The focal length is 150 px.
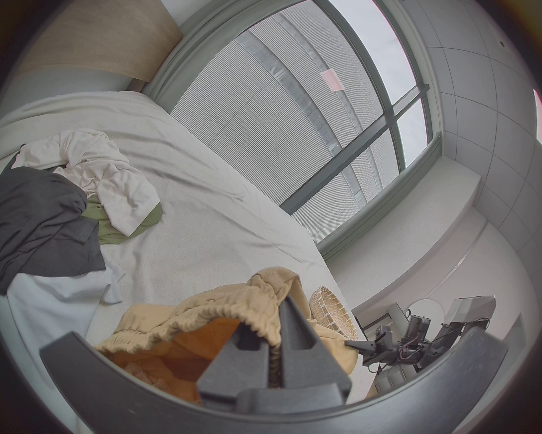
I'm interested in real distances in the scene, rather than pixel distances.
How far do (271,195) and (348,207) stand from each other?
97.0 centimetres

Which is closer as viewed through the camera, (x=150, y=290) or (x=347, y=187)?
(x=150, y=290)

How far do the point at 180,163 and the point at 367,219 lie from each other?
1987 millimetres

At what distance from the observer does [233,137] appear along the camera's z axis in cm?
105.3

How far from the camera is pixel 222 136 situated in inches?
40.36

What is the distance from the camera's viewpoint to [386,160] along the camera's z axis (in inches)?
55.04

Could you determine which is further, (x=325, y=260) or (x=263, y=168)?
(x=325, y=260)

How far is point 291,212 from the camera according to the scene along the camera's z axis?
1.476m

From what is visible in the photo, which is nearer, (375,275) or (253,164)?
(253,164)

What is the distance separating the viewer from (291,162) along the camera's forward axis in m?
1.305

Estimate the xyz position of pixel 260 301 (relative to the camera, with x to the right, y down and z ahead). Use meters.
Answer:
(-0.004, 0.040, 0.064)

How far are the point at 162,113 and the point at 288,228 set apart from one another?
1159 mm

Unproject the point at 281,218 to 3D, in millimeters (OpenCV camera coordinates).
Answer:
(89, 13, 1133)

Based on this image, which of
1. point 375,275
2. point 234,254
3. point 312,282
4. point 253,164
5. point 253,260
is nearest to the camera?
point 234,254

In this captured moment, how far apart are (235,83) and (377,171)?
1717mm

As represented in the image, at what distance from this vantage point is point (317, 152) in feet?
4.282

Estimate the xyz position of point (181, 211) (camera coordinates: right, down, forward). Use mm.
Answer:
(-239, -14, 357)

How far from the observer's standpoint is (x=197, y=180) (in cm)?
52.2

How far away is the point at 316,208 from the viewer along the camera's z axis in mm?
1549

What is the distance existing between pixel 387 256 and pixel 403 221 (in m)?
0.523

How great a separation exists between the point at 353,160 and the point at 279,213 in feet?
3.005

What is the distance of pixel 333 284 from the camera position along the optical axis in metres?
1.002

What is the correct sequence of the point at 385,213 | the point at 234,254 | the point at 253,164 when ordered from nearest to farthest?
the point at 234,254 < the point at 253,164 < the point at 385,213
